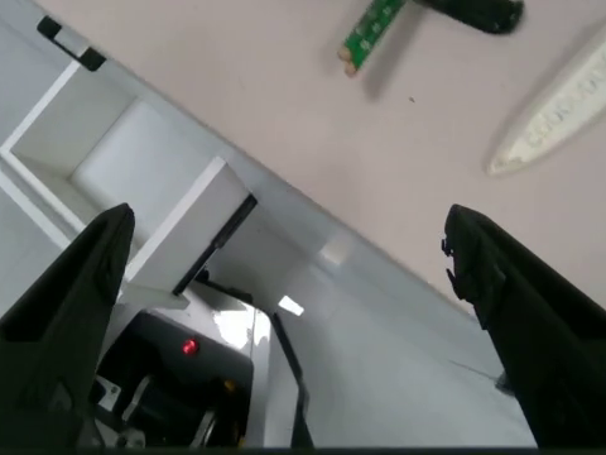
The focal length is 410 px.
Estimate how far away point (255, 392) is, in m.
0.738
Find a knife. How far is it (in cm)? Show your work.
Location: (576, 97)
Edges: (561, 68), (603, 110)
Apparent span = sqrt((603 - 561)^2 + (110 - 68)^2) = 59 px
True span: about 2.8 cm
Distance = focal length * true span / apparent span = 410 * 2.8 / 59 = 19.5 cm
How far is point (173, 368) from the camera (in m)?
0.805
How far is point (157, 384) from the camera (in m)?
0.816
